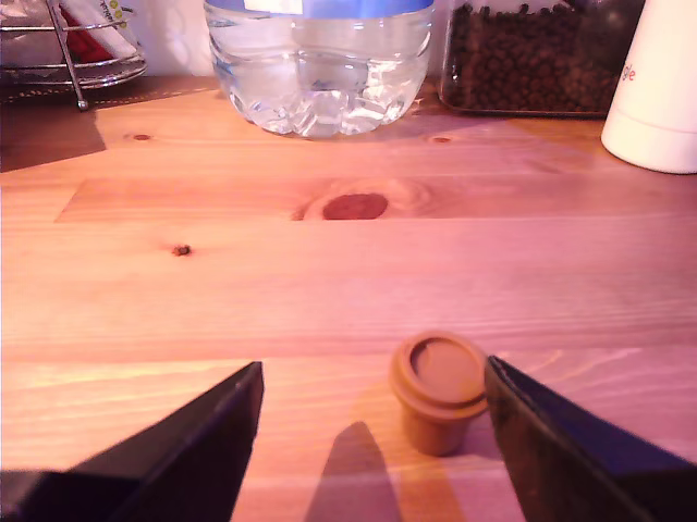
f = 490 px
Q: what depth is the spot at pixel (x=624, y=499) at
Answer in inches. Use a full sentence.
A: The spot at pixel (x=624, y=499) lies at roughly 2.9 in from the camera.
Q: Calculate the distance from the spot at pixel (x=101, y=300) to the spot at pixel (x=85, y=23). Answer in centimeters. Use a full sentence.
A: The spot at pixel (x=101, y=300) and the spot at pixel (x=85, y=23) sit about 27.3 cm from each other.
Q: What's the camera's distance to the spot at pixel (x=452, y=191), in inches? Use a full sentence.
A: The distance between the lens and the spot at pixel (x=452, y=191) is 11.2 in.
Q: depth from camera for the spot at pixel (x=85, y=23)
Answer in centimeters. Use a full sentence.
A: The spot at pixel (x=85, y=23) lies at roughly 37.4 cm from the camera.
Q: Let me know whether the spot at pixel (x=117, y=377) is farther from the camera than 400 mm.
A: no
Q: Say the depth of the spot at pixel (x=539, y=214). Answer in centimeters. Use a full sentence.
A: The range from the camera to the spot at pixel (x=539, y=214) is 26.3 cm.
